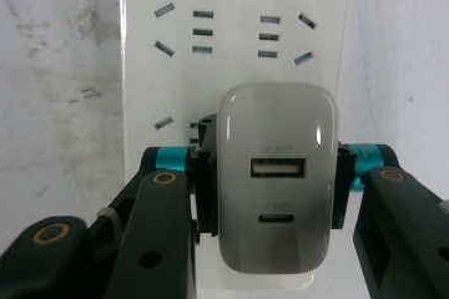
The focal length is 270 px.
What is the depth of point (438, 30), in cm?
13.6
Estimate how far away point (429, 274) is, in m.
0.047
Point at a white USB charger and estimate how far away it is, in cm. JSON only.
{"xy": [276, 187], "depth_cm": 8.4}
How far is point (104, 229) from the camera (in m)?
0.067
